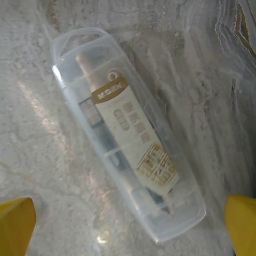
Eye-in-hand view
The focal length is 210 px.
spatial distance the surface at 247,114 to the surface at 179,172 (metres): 0.06
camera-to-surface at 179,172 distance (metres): 0.13
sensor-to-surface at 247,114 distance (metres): 0.13
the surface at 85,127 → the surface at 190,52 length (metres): 0.08
